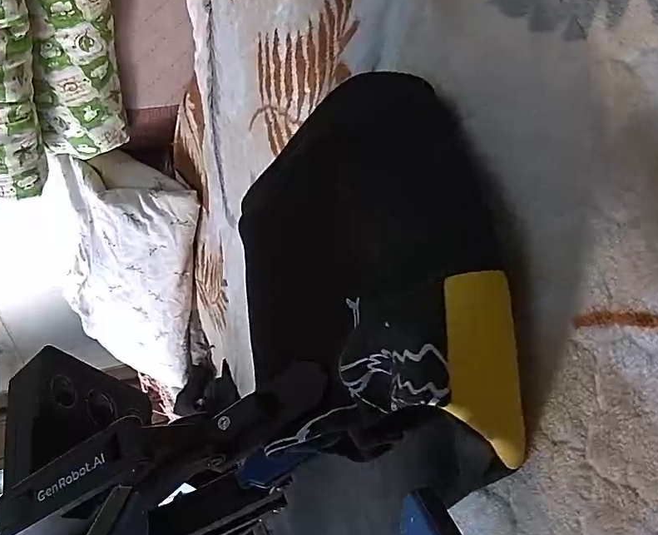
Compute the norm of the vector from the surface at column 215, row 235 to the surface at column 382, row 471. (in cm)
41.8 cm
Can you tell me whether the surface at column 460, row 344 or the surface at column 643, row 429 is closer to the camera?
the surface at column 643, row 429
From where this photo was taken, how far away is the surface at column 647, row 327, in cm?
10.0 cm
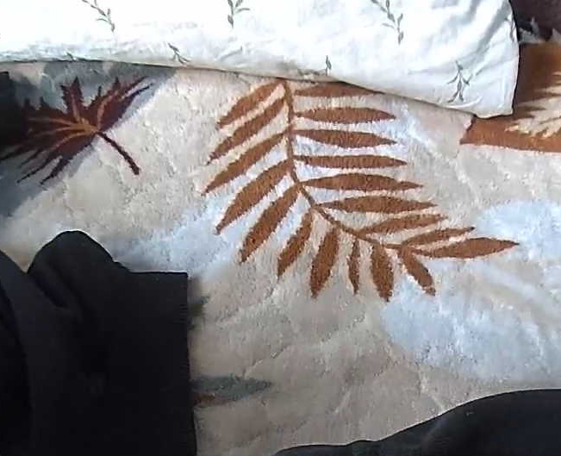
Compute the norm of the vector from the surface at column 501, row 160 to the surface at column 96, row 372. (in cm)
24.8 cm
Can you tell me whether the surface at column 36, row 228 or the surface at column 119, row 377 is closer to the camera?
the surface at column 119, row 377
From where this photo was taken, how far away is the surface at column 246, row 277, in cm?
25.5 cm
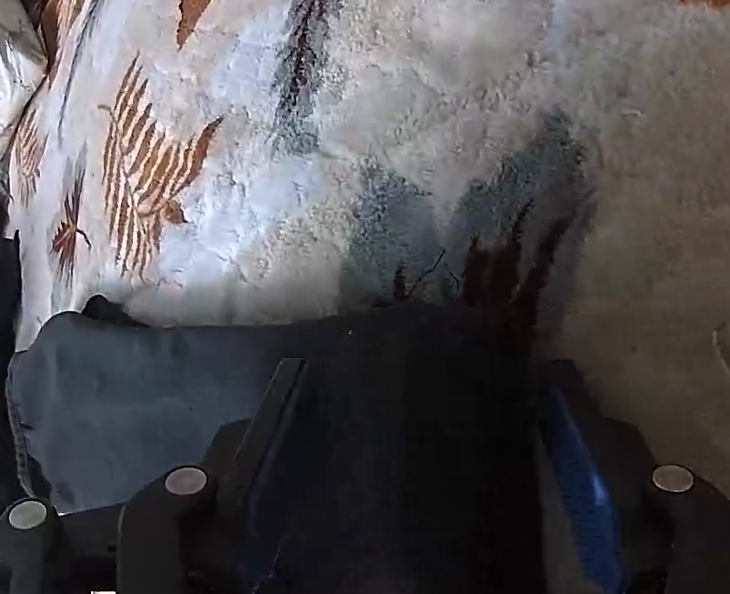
Compute the norm of the vector from the surface at column 184, row 544 to the surface at column 368, row 592. (in cm)
6.8 cm
Can you tell me whether the surface at column 507, row 343 or the surface at column 398, row 266 is closer to the camera?
the surface at column 507, row 343
From where this photo was taken, how far away is the surface at column 184, row 544, in cm?
7.2 cm
